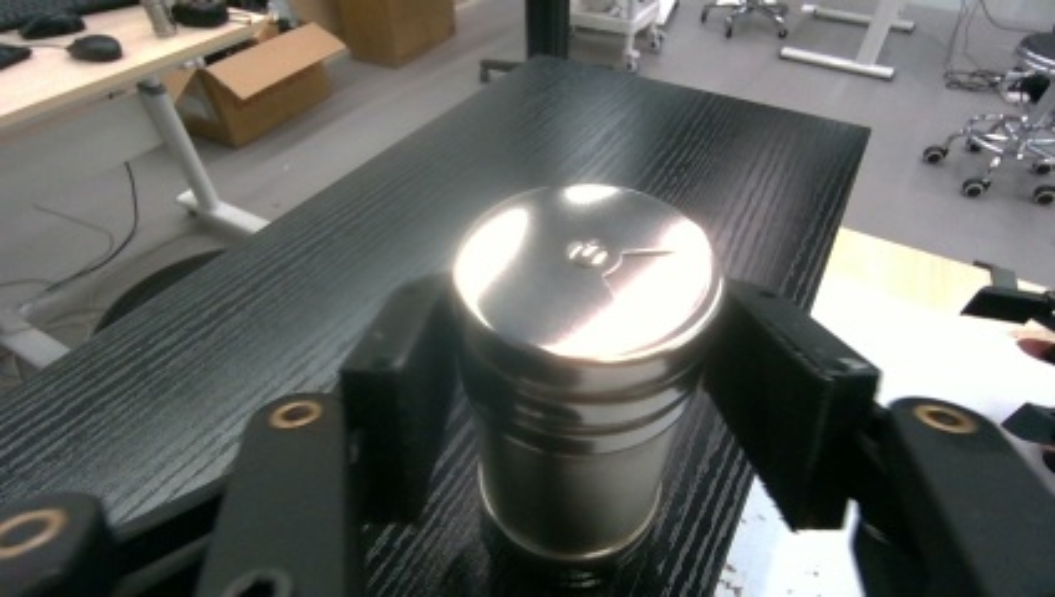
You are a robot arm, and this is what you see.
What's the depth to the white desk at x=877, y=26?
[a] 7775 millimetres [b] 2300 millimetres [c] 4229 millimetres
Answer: b
